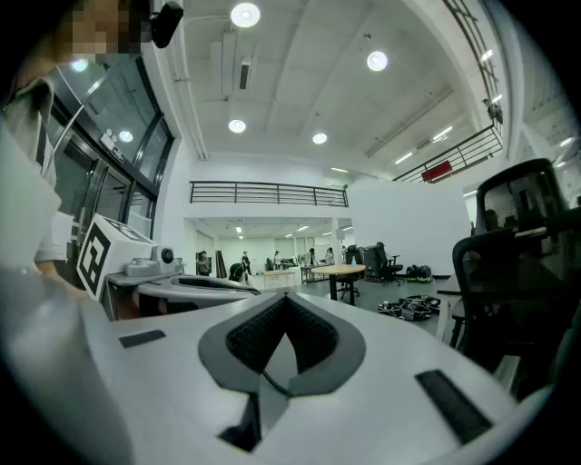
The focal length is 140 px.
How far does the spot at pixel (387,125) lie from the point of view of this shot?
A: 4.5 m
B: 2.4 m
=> A
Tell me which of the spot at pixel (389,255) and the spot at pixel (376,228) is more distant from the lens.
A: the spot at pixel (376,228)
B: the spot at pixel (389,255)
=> A
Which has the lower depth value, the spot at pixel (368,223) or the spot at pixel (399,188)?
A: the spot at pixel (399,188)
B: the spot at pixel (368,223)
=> A
